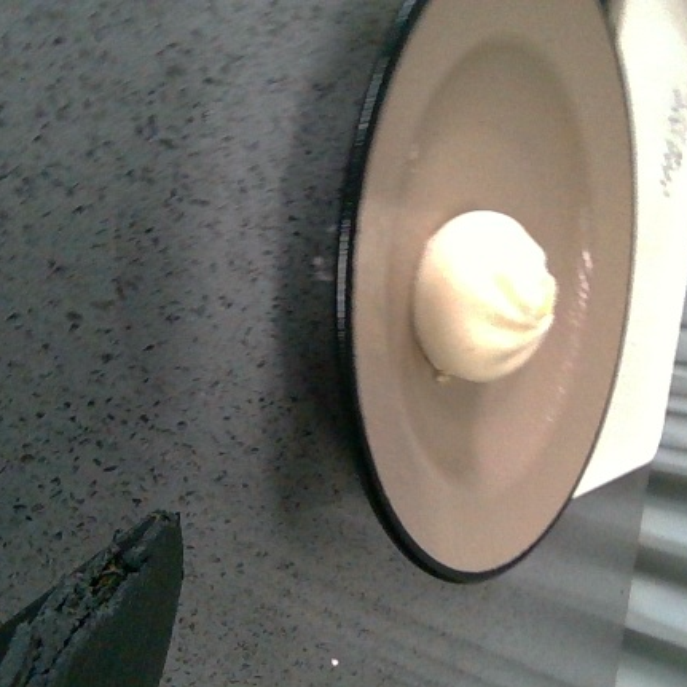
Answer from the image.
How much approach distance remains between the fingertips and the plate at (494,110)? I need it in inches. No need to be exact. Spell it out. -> seven inches
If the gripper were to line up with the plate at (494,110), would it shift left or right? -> right
